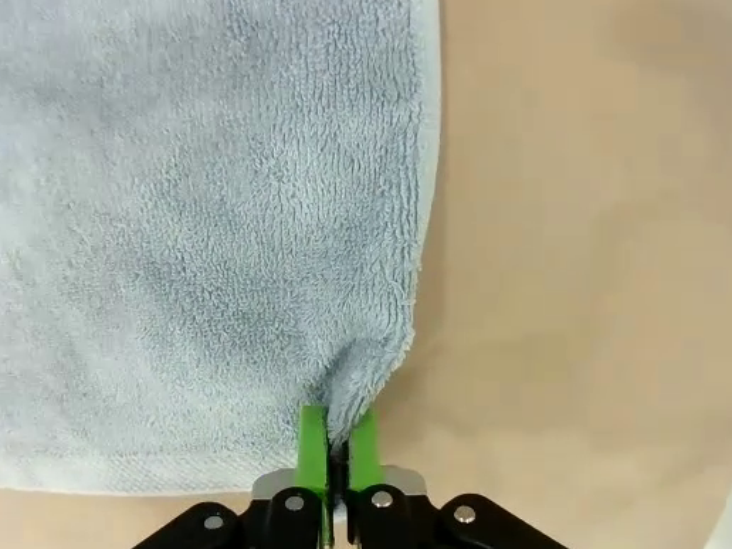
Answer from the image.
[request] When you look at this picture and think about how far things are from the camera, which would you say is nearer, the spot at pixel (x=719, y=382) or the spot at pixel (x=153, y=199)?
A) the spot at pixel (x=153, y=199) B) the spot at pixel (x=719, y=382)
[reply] A
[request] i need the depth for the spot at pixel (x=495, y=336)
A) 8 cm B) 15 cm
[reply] B
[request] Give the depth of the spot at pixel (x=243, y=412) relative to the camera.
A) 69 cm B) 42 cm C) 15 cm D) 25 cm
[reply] C
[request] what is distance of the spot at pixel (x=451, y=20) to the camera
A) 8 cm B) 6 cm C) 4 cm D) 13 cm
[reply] D
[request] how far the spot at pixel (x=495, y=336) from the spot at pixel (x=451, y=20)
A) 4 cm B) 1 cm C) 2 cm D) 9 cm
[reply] D
